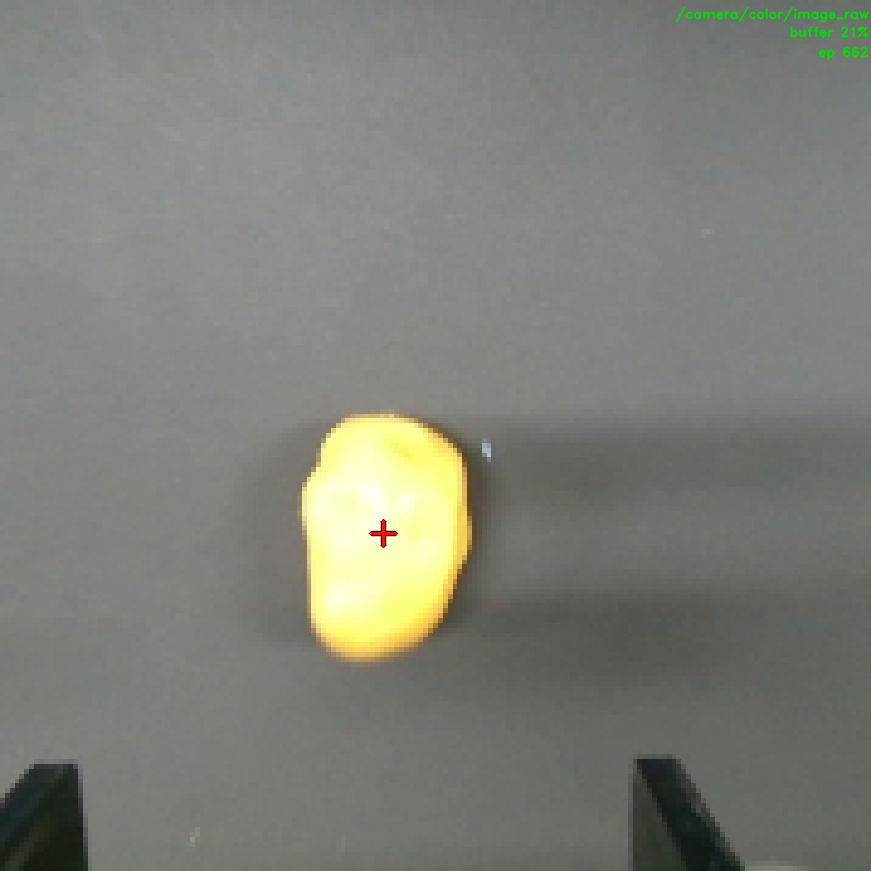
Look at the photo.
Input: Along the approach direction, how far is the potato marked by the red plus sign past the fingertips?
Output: 0.173 metres
